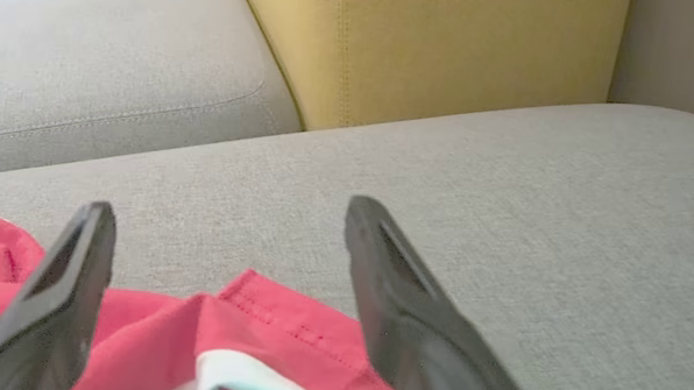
I want to know how far the spot at [460, 260] is from the camera. Give it in cm. Approx. 30.1 cm.
Camera-to-spot at [656, 243] range, in cm? Approx. 31.9 cm.
For this image, determine the depth of the spot at [554, 203]. Give it in cm. Approx. 34.9 cm.
